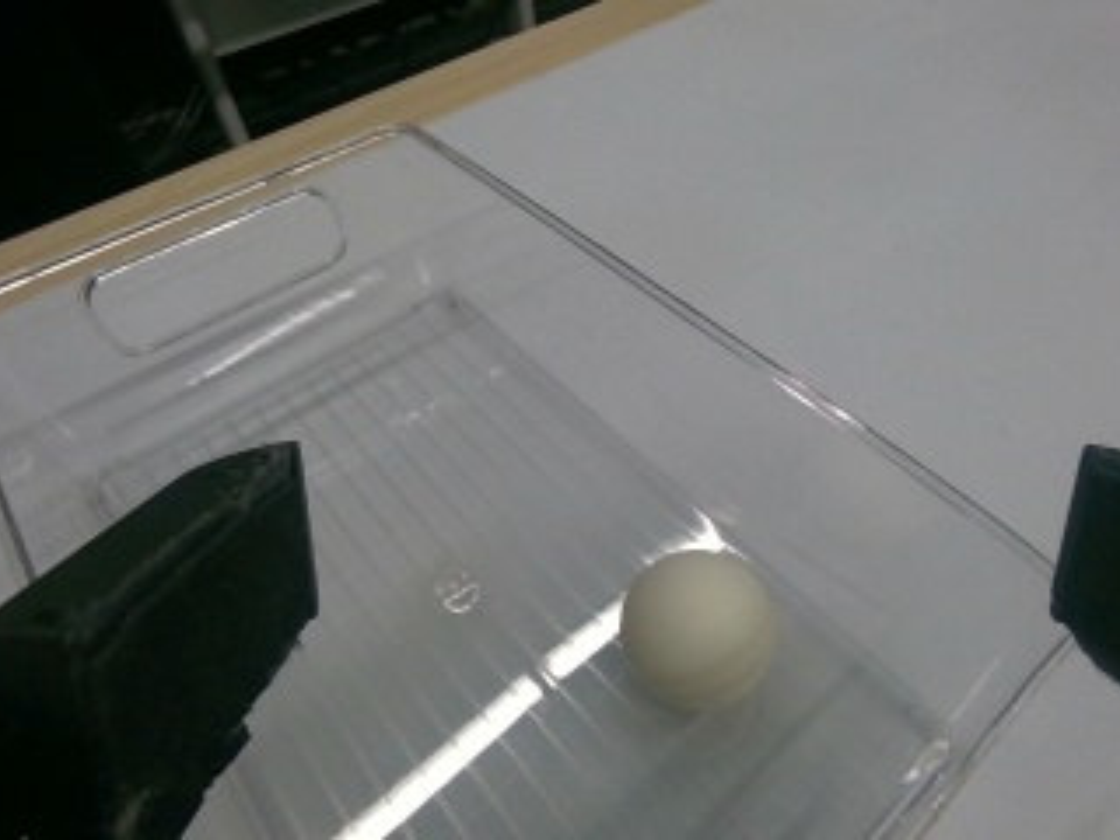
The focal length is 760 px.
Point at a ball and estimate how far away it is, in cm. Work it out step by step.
Location: (701, 628)
Opposite edges: (677, 551), (723, 705)
Size in pixels = sqrt((723 - 677)**2 + (705 - 551)**2) = 161 px
Real size ~ 4.1 cm
Depth = focal length * real size / size in pixels = 760 * 4.1 / 161 = 19.4 cm
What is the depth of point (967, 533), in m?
0.250
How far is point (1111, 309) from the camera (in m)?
0.318
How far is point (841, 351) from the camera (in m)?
0.307
